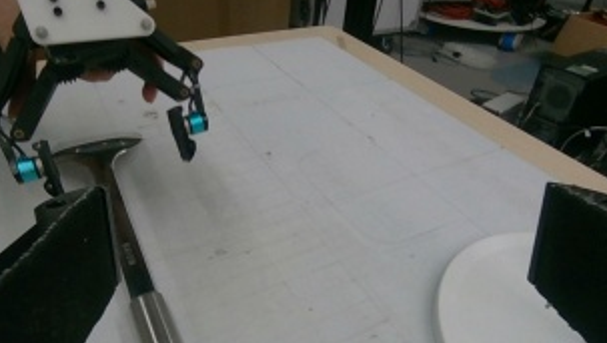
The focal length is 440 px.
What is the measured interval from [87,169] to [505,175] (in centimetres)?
41.3

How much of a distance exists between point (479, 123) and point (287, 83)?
0.251 m

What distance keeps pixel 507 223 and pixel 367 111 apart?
8.75 inches

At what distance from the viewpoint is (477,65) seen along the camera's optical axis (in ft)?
8.540

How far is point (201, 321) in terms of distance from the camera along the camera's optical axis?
28.0 centimetres

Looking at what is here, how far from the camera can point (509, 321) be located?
28.8cm

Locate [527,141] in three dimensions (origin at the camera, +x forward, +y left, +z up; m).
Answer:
(0.521, -0.259, 0.035)

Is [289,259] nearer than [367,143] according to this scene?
Yes

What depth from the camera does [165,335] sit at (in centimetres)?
26.3

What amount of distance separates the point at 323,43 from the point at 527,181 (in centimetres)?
41.3

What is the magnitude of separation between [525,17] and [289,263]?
3.154 meters

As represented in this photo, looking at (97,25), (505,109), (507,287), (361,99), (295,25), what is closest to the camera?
(97,25)

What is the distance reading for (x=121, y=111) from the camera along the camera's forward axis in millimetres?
501

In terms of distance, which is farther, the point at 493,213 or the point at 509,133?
the point at 509,133

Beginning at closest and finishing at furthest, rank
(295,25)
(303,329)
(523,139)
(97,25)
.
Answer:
(97,25) < (303,329) < (523,139) < (295,25)

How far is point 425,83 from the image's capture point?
650mm

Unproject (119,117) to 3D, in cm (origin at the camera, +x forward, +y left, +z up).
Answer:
(48.9, 21.2, 6.2)

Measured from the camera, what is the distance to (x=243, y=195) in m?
0.391

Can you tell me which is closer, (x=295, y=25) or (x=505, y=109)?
(x=505, y=109)

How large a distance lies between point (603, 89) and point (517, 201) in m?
1.505

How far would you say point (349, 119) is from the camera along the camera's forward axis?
1.721 feet

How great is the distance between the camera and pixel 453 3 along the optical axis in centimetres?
292.4

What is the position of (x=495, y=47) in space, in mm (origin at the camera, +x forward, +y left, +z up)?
(2873, -1223, 793)
